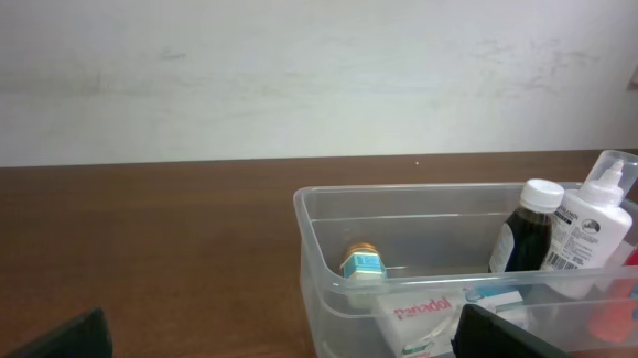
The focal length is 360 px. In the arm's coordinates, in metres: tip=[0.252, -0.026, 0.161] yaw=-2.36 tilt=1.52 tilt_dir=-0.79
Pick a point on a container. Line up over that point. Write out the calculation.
Container: at (431, 224)
Going straight down, the gripper lands: below the image
Offset right in the image ≈ 0.150 m
Offset up in the image ≈ 0.229 m
Image right, in the arm's axes = (cos(yaw), sin(yaw)) = (cos(-2.36), sin(-2.36)) = (-0.710, -0.704)
Image up, in the arm's axes = (-sin(yaw), cos(yaw)) = (0.704, -0.710)
Move = offset right · image right + offset up · image up = 0.150 · (-0.710, -0.704) + 0.229 · (0.704, -0.710) = (0.055, -0.268) m
New position = tip + move = (0.252, -0.026) + (0.055, -0.268) = (0.307, -0.294) m
Length of the move = √(0.055² + (-0.268)²) = 0.274 m
Already lined up (within 0.02 m)? 0.274 ≥ 0.02, so no
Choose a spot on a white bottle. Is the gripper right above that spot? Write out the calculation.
White bottle: at (592, 224)
Going straight down, the gripper lands: below the image
Offset right in the image ≈ 0.281 m
Offset up in the image ≈ 0.200 m
Image right, in the arm's axes = (cos(yaw), sin(yaw)) = (cos(-2.36), sin(-2.36)) = (-0.710, -0.704)
Image up, in the arm's axes = (-sin(yaw), cos(yaw)) = (0.704, -0.710)
Move = offset right · image right + offset up · image up = 0.281 · (-0.710, -0.704) + 0.200 · (0.704, -0.710) = (-0.059, -0.340) m
New position = tip + move = (0.252, -0.026) + (-0.059, -0.340) = (0.193, -0.366) m
Length of the move = √((-0.059)² + (-0.340)²) = 0.345 m
Lined up (within 0.02 m)? 0.345 ≥ 0.02, so no
